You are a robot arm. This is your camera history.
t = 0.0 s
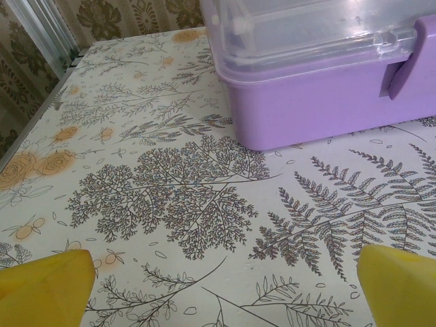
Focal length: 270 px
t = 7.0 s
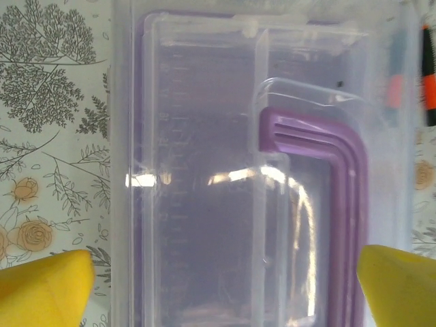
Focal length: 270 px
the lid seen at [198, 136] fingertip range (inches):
6.0
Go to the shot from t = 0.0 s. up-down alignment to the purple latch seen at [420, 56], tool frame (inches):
up 2.4
